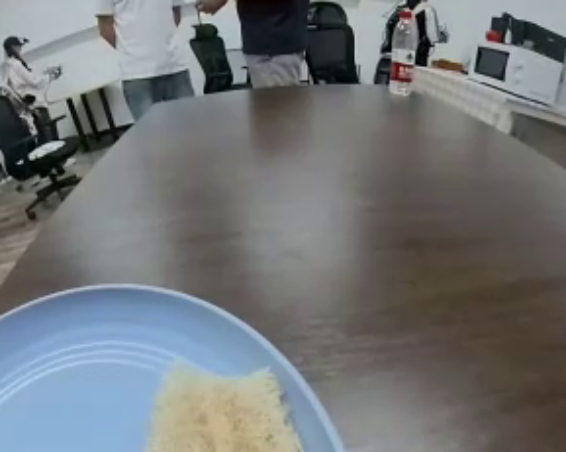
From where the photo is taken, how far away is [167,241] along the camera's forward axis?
0.247 meters

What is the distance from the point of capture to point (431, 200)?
0.307 m

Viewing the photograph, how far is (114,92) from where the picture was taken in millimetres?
3554

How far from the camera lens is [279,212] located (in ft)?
0.923

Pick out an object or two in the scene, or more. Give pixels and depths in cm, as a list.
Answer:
- plate (22, 409): 10.4 cm
- sponge (218, 409): 10.7 cm

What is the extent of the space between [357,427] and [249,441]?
0.052m

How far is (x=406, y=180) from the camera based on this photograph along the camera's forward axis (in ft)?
1.134

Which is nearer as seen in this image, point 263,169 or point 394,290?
point 394,290

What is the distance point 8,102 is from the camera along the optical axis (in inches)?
73.73

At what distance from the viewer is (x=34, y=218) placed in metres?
1.966

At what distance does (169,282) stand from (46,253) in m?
0.163

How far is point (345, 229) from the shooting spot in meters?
0.257

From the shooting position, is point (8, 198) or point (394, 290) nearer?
point (394, 290)

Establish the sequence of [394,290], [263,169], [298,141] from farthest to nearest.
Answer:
[298,141] > [263,169] > [394,290]

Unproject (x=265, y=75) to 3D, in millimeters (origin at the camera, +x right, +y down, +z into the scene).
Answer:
(-60, -665, 1323)

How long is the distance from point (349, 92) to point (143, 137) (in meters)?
0.564

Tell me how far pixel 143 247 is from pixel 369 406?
0.698 ft

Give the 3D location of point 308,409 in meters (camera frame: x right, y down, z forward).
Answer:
(0.013, 0.071, 0.102)
